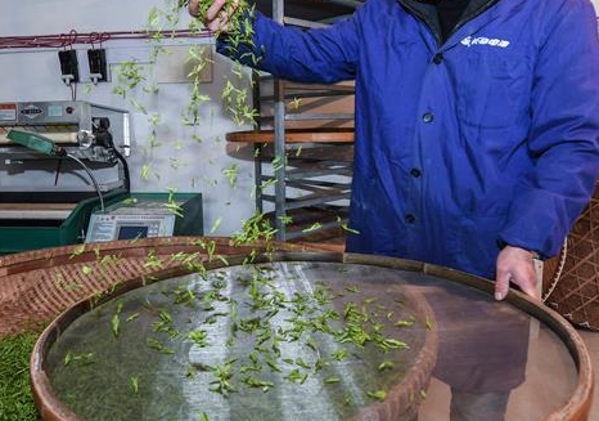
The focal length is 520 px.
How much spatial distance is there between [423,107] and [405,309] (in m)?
0.77

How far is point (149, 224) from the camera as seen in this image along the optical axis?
7.73ft

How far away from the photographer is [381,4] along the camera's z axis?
179 centimetres

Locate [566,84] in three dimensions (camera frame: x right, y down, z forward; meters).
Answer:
(0.70, -0.33, 1.46)

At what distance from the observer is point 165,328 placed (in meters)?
0.98

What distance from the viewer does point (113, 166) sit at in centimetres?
321

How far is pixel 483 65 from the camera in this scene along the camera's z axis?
5.08ft

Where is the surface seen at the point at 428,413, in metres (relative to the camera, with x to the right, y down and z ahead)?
(0.18, 0.29, 0.76)

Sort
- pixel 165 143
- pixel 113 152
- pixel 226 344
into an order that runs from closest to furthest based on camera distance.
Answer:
pixel 226 344
pixel 113 152
pixel 165 143

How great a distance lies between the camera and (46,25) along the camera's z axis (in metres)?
3.20

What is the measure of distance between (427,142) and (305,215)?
4.15 feet

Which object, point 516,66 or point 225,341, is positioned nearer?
point 225,341

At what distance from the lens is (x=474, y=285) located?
1.16 metres

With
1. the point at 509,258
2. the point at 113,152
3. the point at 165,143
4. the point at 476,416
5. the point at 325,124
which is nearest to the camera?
the point at 476,416

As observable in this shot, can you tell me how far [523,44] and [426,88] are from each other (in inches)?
10.9

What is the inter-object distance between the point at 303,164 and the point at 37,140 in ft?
4.37

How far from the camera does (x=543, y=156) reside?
1.44m

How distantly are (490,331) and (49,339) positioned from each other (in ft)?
2.57

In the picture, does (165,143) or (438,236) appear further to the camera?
(165,143)

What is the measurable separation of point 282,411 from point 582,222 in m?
3.04

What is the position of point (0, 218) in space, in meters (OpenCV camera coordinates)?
(-1.46, 0.04, 2.36)

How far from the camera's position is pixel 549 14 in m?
1.52

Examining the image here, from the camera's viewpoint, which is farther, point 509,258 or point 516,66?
point 516,66
